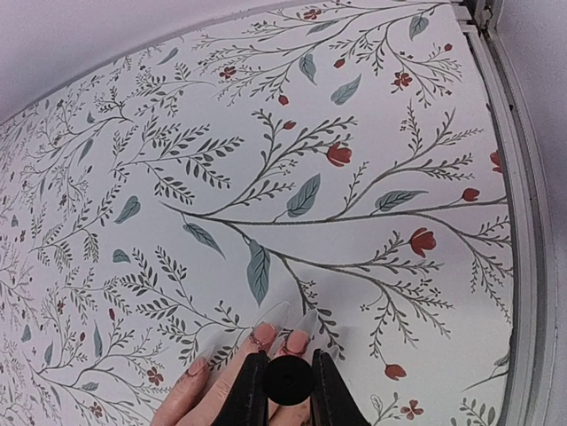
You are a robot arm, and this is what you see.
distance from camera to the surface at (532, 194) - 184 millimetres.
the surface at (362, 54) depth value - 203 millimetres.
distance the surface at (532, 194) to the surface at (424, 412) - 181 millimetres.
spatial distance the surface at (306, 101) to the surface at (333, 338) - 157 millimetres.
